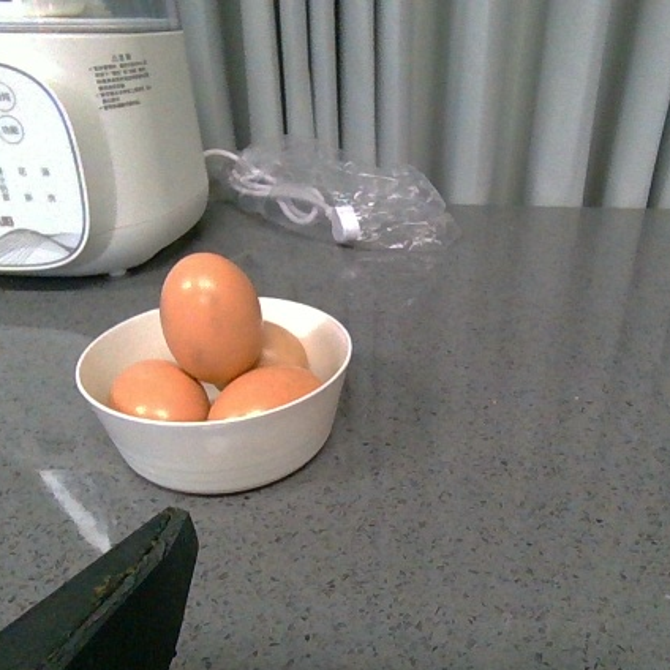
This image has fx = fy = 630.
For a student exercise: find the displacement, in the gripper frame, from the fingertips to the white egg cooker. 0.224 m left / 0.010 m up / 0.336 m forward
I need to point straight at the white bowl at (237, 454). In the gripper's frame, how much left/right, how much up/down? 0.067 m left / 0.075 m down
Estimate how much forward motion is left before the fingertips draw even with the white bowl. 0.123 m
